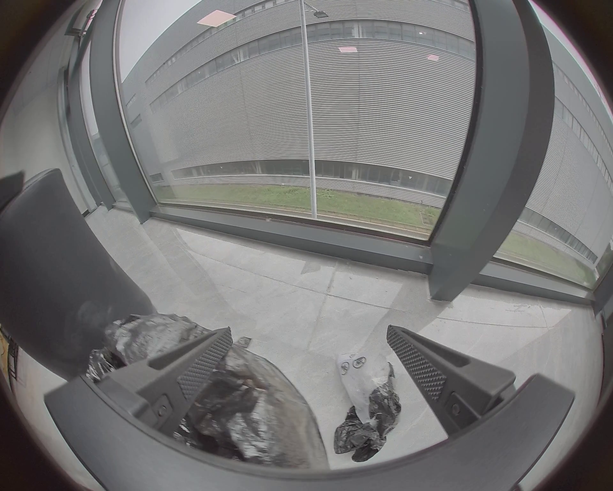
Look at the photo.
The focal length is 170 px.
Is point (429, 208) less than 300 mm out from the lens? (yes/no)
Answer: No
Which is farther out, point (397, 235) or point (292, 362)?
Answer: Point (397, 235)
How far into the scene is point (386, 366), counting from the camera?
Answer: 207 mm
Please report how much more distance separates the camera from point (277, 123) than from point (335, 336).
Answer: 61 mm
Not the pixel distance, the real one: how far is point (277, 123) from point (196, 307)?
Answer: 521 mm
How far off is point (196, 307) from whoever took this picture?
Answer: 369 mm
